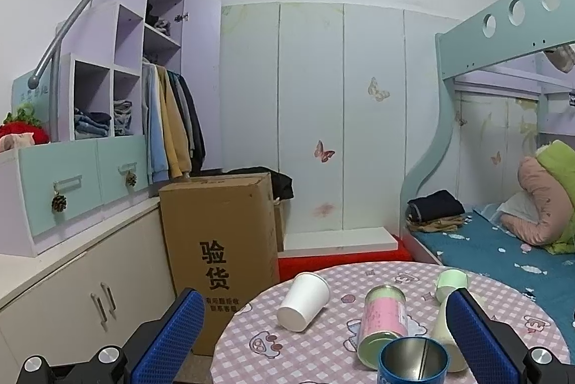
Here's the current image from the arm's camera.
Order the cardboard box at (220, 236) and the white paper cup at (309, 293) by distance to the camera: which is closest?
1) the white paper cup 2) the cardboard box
1) the white paper cup
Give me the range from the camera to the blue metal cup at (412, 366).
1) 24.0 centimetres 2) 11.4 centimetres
1) 24.0 centimetres
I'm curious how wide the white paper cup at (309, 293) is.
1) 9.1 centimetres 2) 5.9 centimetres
2) 5.9 centimetres
